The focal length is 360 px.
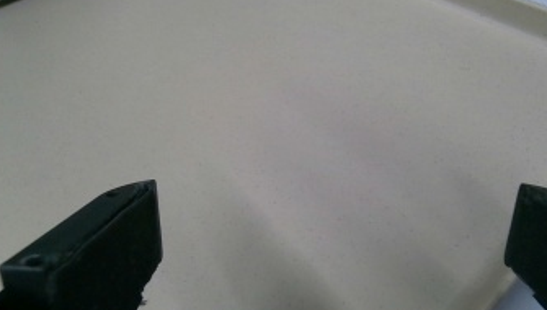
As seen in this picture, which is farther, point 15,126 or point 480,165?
point 15,126

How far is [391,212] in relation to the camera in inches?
5.17

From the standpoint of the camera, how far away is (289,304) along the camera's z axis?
0.122 meters

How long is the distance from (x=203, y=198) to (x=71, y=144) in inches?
3.34

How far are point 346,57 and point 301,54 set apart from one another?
24 mm

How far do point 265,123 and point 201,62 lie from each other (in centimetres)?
6.1

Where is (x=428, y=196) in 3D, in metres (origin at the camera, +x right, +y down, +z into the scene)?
(0.059, 0.016, 0.131)

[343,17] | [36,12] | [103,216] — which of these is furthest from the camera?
[36,12]

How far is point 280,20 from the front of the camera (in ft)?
0.679

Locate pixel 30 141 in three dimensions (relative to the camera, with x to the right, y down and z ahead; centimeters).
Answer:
(-12.9, -0.7, 19.6)

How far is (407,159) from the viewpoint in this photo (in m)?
0.142

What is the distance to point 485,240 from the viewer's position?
0.118m

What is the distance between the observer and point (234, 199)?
149mm

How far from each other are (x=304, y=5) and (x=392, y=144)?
0.357 feet

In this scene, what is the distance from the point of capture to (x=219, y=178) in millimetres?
156

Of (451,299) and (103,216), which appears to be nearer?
(103,216)

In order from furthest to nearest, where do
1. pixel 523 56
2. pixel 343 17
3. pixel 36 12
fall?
pixel 36 12
pixel 343 17
pixel 523 56

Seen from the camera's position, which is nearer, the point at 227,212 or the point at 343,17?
the point at 227,212

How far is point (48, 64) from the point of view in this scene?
0.761 feet

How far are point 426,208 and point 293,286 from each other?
57mm

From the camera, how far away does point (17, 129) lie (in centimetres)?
20.3

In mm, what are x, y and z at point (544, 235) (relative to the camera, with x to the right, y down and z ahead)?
(58, 17, 71)

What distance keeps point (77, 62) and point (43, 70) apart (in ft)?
0.076
